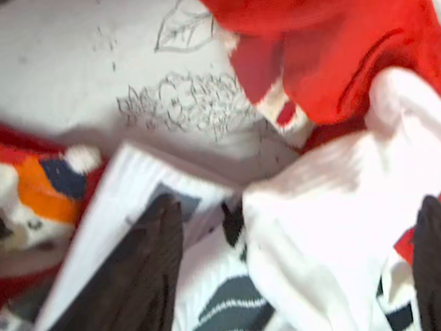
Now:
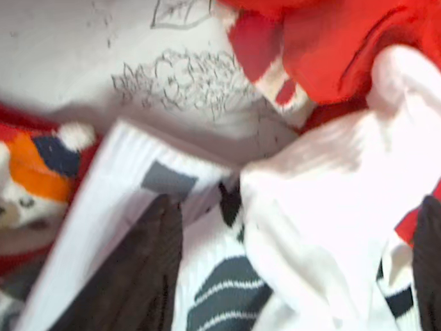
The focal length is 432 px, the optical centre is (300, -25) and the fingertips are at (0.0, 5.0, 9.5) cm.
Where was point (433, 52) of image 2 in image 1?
[429, 73]
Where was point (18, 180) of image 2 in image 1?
[26, 202]
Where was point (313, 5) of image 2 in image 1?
[311, 29]
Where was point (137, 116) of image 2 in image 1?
[142, 139]
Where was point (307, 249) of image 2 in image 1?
[308, 268]
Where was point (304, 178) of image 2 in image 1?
[304, 199]
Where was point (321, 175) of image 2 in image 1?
[321, 195]
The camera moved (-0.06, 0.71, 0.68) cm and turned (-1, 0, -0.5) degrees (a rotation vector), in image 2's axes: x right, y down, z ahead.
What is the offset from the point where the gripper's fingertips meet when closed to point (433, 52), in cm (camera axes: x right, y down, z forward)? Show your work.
In image 1: (429, 73)
Lens distortion: small, but non-square pixels can throw off triangulation
Estimated depth ≈ 19.7 cm
Right of the camera ≈ 6.1 cm
Down from the camera ≈ 3.3 cm
Offset = (right, down, depth) - fingertips = (6.1, 3.3, 19.7) - (0.0, 5.0, 9.5) = (6.1, -1.7, 10.2) cm
Between the fingers? no
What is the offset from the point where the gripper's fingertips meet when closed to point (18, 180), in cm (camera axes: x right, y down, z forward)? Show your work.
In image 1: (26, 202)
Lens distortion: small, but non-square pixels can throw off triangulation
Estimated depth ≈ 18.5 cm
Right of the camera ≈ -12.1 cm
Down from the camera ≈ 8.2 cm
Offset = (right, down, depth) - fingertips = (-12.1, 8.2, 18.5) - (0.0, 5.0, 9.5) = (-12.1, 3.2, 9.0) cm
Between the fingers? no
